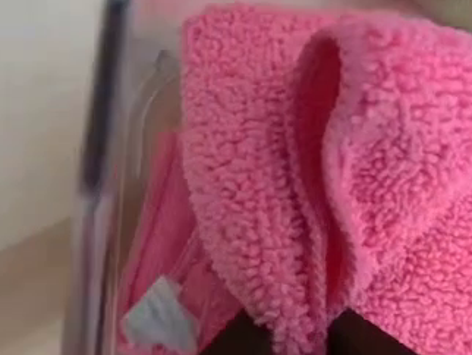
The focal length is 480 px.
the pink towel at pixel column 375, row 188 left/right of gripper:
right
